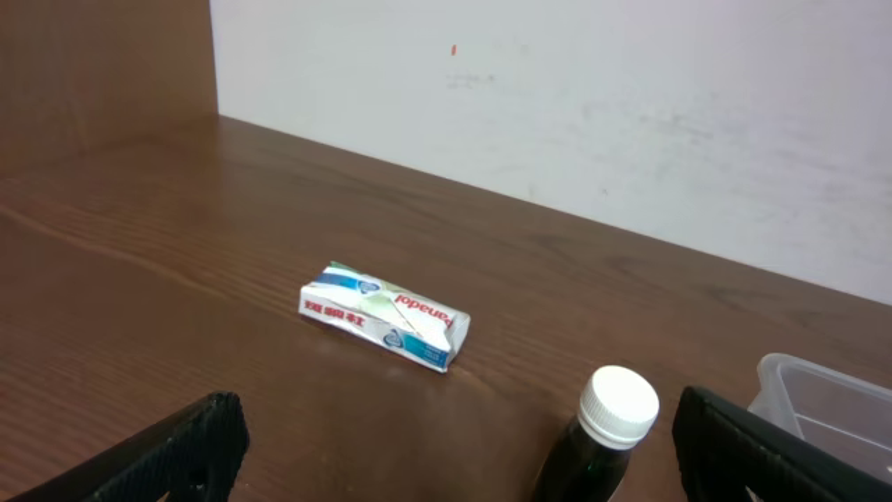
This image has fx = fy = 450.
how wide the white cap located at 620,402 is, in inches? 1.1 in.
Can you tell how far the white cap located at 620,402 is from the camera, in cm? 18.3 cm.
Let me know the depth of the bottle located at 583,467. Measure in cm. 19.3 cm.
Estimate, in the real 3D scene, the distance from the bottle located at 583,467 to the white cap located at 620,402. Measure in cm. 3.5 cm.
